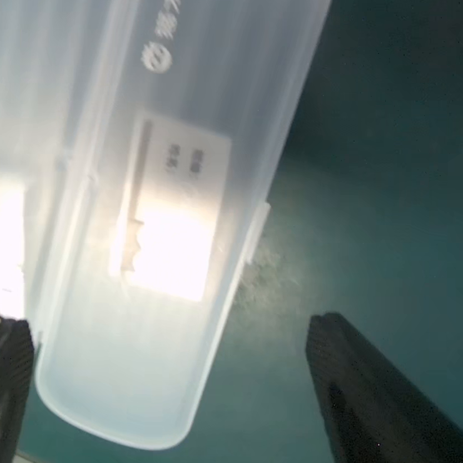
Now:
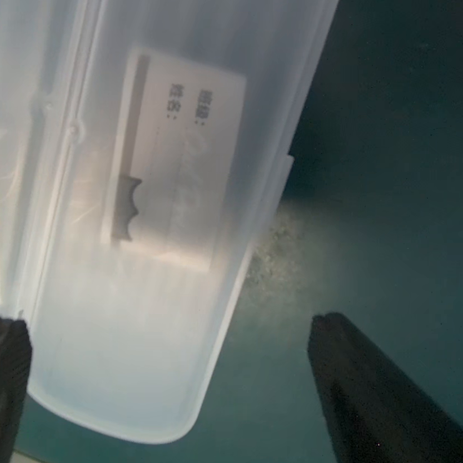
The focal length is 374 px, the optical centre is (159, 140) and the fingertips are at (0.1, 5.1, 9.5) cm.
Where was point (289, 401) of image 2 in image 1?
[274, 413]
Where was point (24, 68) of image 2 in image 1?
[49, 128]
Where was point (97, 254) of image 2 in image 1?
[106, 283]
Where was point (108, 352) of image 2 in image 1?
[114, 367]
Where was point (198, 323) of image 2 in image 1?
[192, 341]
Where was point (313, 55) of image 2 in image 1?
[285, 122]
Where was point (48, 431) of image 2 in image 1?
[58, 438]
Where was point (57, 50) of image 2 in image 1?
[77, 114]
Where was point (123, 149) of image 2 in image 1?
[130, 197]
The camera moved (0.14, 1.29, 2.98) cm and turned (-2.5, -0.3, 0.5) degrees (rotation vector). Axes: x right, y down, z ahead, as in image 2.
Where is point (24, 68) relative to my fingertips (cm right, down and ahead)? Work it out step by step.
Match in image 1: (49, 128)
Lens distortion: small, but non-square pixels can throw off triangulation
Depth by eye ≈ 13.7 cm
Right of the camera = (x − centre x) × depth / focal length = (24 − 159) × 13.7 / 374 = -4.9 cm
Down from the camera = (y − centre y) × depth / focal length = (68 − 140) × 13.7 / 374 = -2.6 cm
From the fingertips = (right, down, depth) − fingertips = (-4.9, -2.6, 13.7) − (0.1, 5.1, 9.5) = (-5.0, -7.7, 4.2) cm
Between the fingers? no
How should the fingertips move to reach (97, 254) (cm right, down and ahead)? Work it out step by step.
Match in image 1: (106, 283)
Lens distortion: small
With the camera's turn undone = (106, 283) rotated by (2.5, 0.3, -0.5) degrees = (110, 265)
Disparity in x = 110 − 97 = 13 px
Pixels from centre = 110 − 159 = -49 px
Depth = (focal length × move right − pixels from centre × move ahead) / disparity = (374 × 0.14 − (-49) × 2.98) / 13 = (52.36 − (-146.02)) / 13 = 198.38 / 13 = 15.3 cm
Right of the camera ≈ -2.5 cm
Down from the camera ≈ 4.3 cm
From the fingertips = (right, down, depth) − fingertips = (-2.5, 4.3, 15.3) − (0.1, 5.1, 9.5) = (-2.6, -0.8, 5.8) cm
Between the fingers? no
